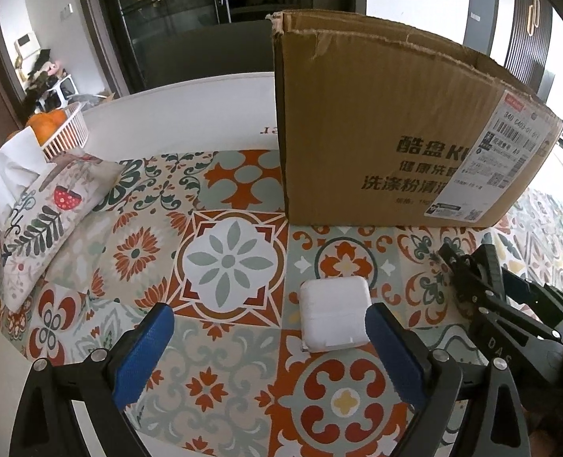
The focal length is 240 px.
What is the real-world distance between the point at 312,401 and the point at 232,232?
14.9 cm

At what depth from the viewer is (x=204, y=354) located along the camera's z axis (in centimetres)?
14.8

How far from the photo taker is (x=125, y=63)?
1.09 metres

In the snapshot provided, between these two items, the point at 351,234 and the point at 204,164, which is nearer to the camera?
the point at 351,234

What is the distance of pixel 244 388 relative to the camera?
0.13m

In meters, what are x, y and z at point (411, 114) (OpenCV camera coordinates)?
(0.073, -0.063, 0.110)

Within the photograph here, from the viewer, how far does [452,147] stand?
0.404 feet

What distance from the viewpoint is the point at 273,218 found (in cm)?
21.4

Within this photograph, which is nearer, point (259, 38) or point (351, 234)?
point (351, 234)

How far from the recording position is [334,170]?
0.15m

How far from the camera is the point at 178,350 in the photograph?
5.86 inches

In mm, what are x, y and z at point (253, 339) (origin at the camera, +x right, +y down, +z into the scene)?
(-19, 76, 155)

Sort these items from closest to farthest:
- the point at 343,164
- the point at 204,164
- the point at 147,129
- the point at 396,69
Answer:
the point at 396,69
the point at 343,164
the point at 204,164
the point at 147,129

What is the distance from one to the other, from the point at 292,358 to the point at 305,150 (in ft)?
0.44

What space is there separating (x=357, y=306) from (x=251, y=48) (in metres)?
0.57

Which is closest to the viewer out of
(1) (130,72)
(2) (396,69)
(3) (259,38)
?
(2) (396,69)

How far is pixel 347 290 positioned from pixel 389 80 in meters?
0.12

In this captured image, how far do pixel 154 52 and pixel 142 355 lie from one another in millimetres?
704

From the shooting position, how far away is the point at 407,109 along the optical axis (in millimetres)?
108

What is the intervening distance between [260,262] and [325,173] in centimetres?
8.5

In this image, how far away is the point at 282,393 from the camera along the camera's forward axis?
0.433 feet

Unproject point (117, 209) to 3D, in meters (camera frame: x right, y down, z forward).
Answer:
(-0.186, -0.024, 0.232)

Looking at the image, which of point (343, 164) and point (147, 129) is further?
point (147, 129)
